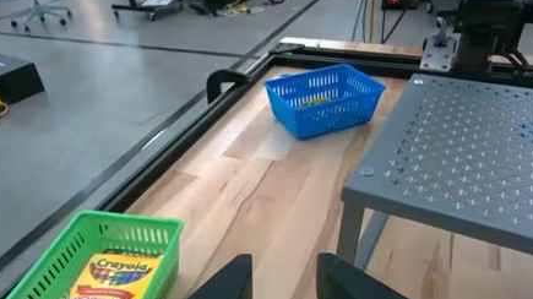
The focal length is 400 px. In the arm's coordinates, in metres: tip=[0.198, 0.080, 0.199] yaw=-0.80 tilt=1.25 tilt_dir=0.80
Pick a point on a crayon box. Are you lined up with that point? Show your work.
Crayon box: pixel (102, 295)
Spot straight below the gripper: below the picture
Offset right in the picture: about -0.153 m
Offset up in the picture: about 0.140 m
Picture right, in the arm's axes = (cos(yaw), sin(yaw)) = (cos(-0.80), sin(-0.80)) = (0.697, -0.717)
Picture up, in the arm's axes = (-sin(yaw), cos(yaw)) = (0.717, 0.697)
Move = offset right * picture right + offset up * picture up = -0.153 * (0.697, -0.717) + 0.140 * (0.717, 0.697) = (-0.006, 0.207) m
Target = tip + move = (0.198, 0.080) + (-0.006, 0.207) = (0.192, 0.287) m
Length of the move = sqrt((-0.006)^2 + 0.207^2) = 0.207 m
Lined up (within 0.02 m)? 0.207 >= 0.02, so no
